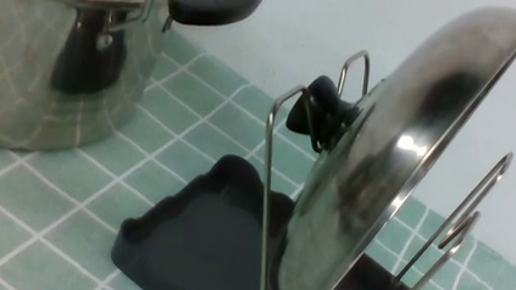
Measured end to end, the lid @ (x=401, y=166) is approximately 17 centimetres.
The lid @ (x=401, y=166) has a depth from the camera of 31 centimetres.
